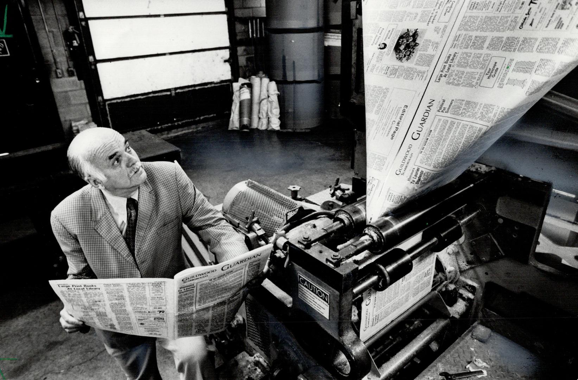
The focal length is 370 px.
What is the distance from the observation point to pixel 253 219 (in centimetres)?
139

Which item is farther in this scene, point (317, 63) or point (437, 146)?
point (317, 63)

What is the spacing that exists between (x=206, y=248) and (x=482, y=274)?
1.26 m

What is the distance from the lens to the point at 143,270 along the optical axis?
57.7 inches

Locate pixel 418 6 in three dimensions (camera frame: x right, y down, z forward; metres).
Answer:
(0.39, -0.55, 1.10)

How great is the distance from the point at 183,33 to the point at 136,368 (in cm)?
499

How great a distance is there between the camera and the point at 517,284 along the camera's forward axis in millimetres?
1496

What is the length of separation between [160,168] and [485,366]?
1493 mm

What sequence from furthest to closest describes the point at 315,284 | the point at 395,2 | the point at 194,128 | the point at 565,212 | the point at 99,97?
the point at 194,128
the point at 99,97
the point at 565,212
the point at 395,2
the point at 315,284

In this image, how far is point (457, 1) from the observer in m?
1.02

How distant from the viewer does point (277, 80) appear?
5.46 meters

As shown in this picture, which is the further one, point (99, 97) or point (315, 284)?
point (99, 97)

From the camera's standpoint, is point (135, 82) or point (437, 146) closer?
point (437, 146)

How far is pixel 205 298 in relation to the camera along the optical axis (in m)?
1.15

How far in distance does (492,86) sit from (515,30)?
0.14 metres

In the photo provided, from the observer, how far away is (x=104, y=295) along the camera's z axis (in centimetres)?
116

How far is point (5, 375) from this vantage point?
193 centimetres

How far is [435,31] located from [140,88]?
496 cm

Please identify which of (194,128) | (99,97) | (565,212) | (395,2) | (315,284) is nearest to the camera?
(315,284)

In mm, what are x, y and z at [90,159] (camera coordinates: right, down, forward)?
(-675, -105, 1252)

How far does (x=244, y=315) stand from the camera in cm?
149

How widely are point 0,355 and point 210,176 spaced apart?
8.56ft

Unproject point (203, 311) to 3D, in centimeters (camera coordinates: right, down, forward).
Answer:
(-28, 39, 119)
